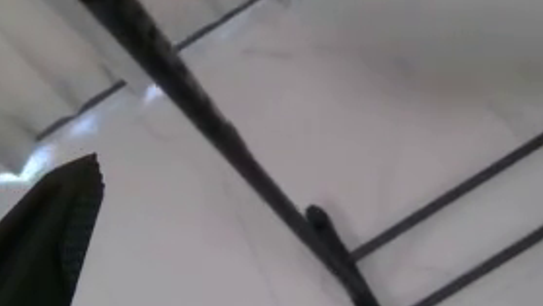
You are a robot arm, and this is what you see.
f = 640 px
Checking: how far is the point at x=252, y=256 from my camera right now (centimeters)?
Roughly 116.3 centimeters.

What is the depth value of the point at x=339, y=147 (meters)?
1.216 meters from the camera.

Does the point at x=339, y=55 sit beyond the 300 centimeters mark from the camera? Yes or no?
no

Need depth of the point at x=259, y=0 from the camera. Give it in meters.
1.482 meters.

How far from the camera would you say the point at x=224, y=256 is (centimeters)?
It's 118.4 centimeters away.

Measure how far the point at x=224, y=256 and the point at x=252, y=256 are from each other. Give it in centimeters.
It comes to 5.6 centimeters.

